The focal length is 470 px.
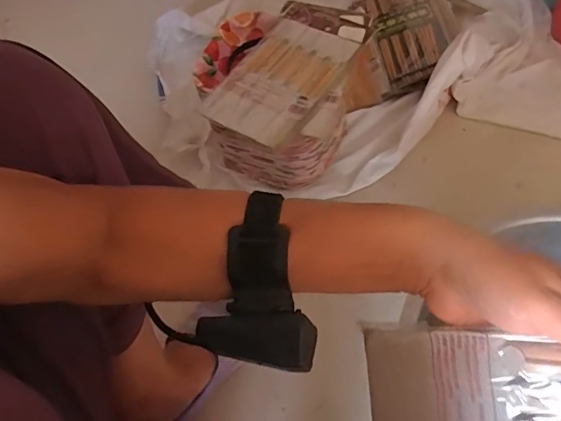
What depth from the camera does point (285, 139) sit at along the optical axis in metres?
0.543

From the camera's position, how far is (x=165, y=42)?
943 mm

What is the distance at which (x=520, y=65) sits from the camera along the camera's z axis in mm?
816

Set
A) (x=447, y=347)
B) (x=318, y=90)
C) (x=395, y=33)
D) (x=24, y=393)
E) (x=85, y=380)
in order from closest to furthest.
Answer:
(x=24, y=393)
(x=447, y=347)
(x=85, y=380)
(x=318, y=90)
(x=395, y=33)

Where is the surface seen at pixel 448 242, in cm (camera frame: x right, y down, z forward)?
(9.5, 1.8, 25.9)

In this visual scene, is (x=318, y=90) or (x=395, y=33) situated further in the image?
(x=395, y=33)

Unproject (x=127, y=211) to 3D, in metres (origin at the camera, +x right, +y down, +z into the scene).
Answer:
(-0.089, 0.000, 0.285)

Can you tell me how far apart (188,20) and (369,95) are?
0.387 metres

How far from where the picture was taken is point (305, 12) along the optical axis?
25.60 inches

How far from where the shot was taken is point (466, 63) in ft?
2.389

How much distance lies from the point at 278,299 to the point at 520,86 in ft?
2.342

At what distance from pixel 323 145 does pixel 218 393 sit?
13.80 inches

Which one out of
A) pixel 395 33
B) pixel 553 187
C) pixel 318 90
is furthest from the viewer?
pixel 395 33

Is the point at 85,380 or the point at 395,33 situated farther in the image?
the point at 395,33

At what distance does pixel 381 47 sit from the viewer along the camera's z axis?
846 millimetres

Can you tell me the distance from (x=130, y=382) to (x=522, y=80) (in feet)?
2.526

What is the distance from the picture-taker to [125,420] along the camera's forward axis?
516 mm

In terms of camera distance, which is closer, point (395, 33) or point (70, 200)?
point (70, 200)

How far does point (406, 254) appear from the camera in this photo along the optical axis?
0.886ft

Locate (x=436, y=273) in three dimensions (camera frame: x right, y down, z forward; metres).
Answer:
(0.092, 0.037, 0.272)

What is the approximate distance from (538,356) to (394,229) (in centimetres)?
10.7

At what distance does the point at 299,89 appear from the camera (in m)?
0.580

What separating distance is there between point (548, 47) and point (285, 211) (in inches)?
31.67
